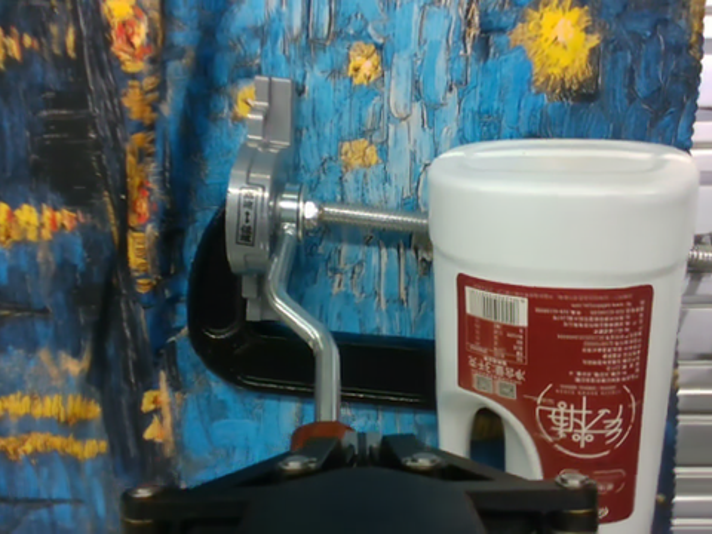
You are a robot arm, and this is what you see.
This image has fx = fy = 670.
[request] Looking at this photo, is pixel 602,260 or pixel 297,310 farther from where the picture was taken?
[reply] Pixel 297,310
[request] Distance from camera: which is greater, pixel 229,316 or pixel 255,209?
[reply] Pixel 229,316
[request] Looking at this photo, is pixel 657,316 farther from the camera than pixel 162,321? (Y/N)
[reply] N
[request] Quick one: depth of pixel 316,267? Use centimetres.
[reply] ~44.2 cm
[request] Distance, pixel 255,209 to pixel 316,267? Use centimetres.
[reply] ~10.0 cm
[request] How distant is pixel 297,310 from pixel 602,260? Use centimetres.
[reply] ~17.4 cm
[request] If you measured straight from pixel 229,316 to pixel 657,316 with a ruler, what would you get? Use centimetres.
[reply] ~25.7 cm
